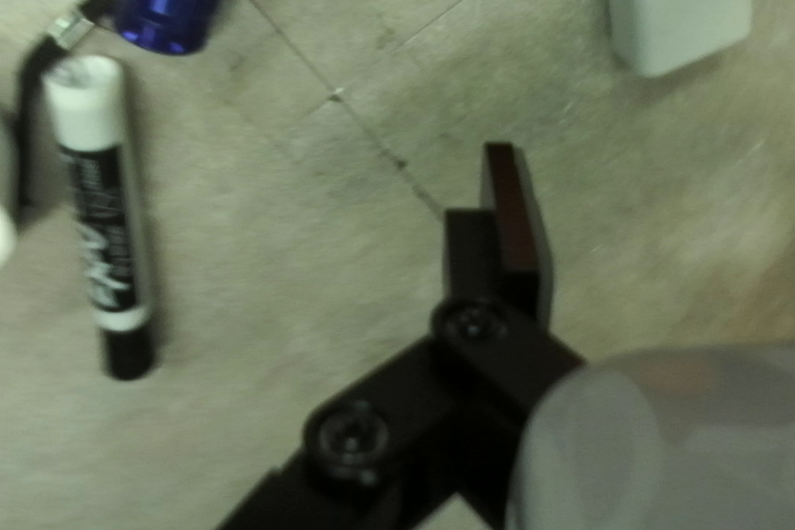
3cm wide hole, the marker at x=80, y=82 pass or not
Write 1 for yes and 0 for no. 1
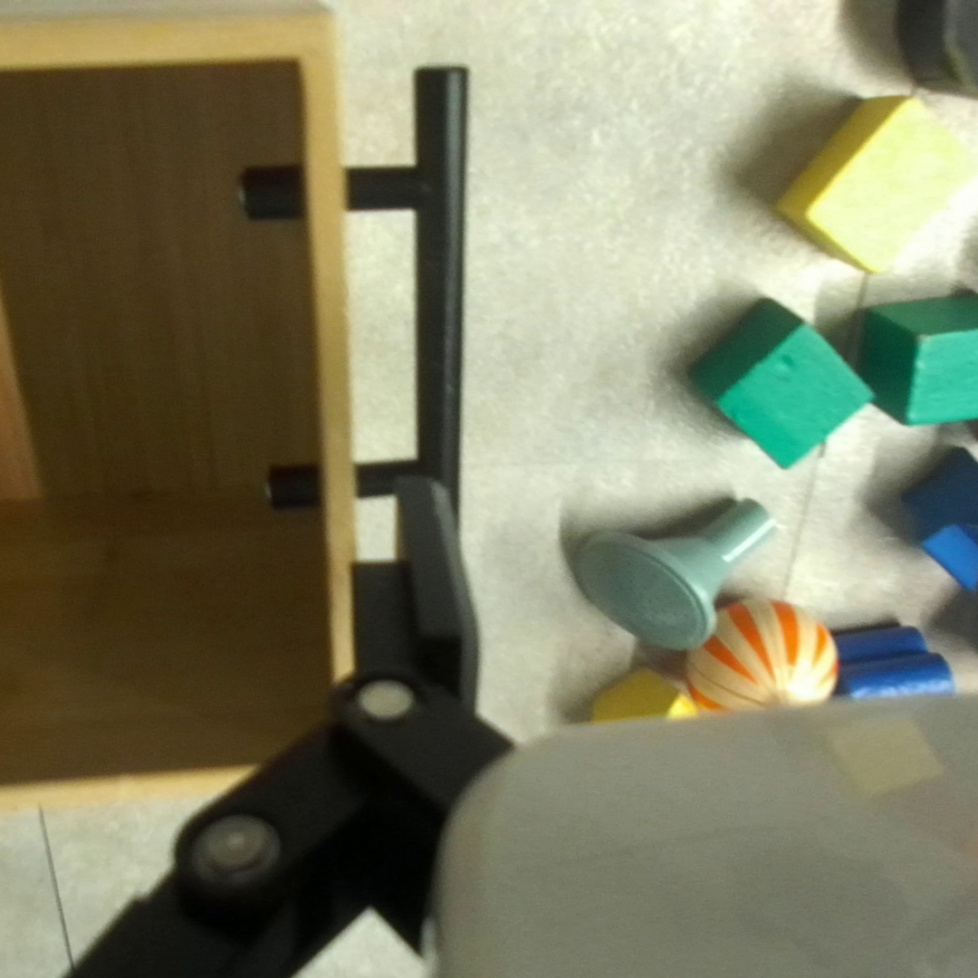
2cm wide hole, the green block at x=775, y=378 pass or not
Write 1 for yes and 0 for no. 0
